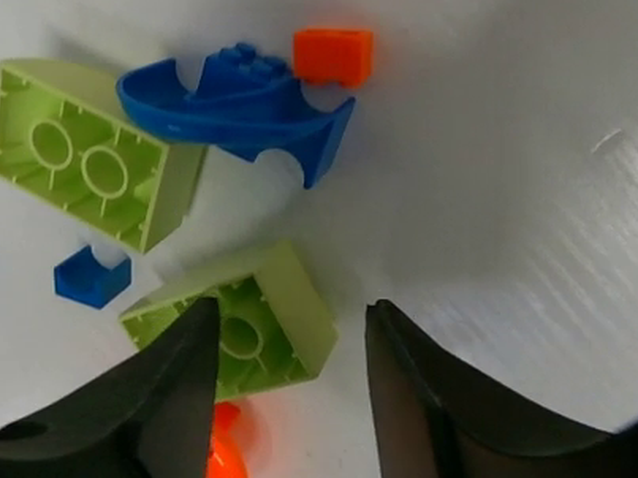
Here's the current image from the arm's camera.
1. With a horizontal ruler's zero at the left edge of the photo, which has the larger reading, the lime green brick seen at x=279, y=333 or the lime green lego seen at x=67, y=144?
the lime green brick
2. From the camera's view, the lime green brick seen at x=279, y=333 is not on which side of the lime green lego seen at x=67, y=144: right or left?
left
